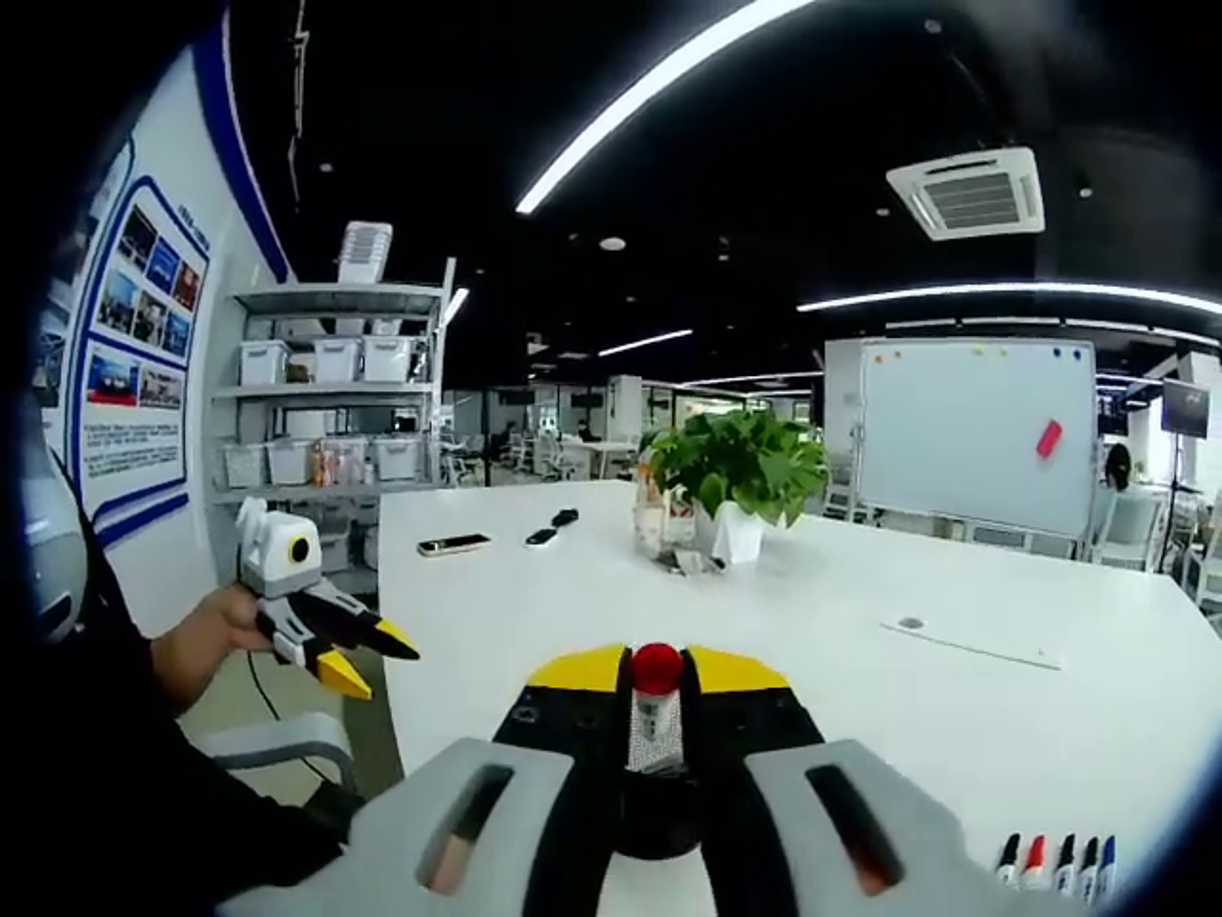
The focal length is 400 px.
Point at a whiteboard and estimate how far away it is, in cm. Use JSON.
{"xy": [957, 409], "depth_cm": 99.2}
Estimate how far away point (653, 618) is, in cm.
53.7
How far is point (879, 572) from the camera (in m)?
0.676
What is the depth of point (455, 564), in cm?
70.0
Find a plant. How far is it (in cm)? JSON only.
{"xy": [745, 457], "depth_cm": 69.6}
